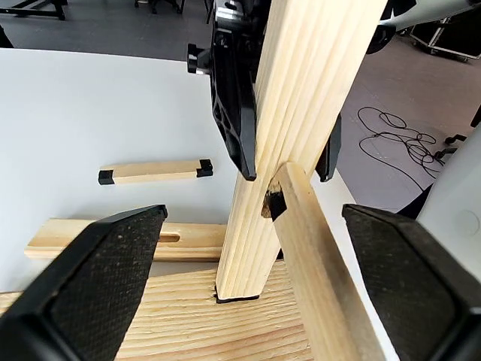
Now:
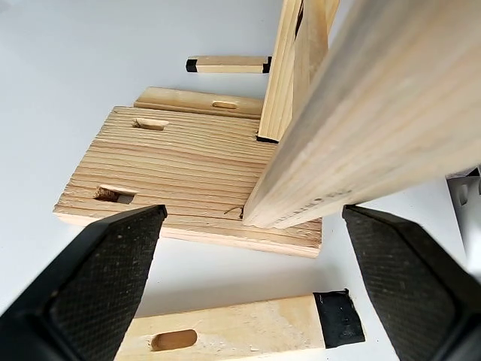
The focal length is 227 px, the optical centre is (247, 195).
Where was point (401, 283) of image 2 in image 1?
on the gripper
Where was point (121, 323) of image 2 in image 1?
on the gripper
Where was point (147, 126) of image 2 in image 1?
hidden
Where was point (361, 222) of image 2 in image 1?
on the gripper
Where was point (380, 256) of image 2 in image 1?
on the gripper
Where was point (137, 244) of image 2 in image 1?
on the gripper
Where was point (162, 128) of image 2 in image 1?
hidden
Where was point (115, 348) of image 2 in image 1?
on the gripper
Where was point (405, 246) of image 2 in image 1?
on the gripper
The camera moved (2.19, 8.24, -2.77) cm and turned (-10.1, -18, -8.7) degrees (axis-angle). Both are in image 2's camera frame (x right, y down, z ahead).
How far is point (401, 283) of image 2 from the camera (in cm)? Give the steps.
Match in image 1: it moves with the camera, so can't triangulate
Estimated depth ≈ 6.3 cm
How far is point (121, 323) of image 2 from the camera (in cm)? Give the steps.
Match in image 1: it moves with the camera, so can't triangulate
Estimated depth ≈ 6.7 cm
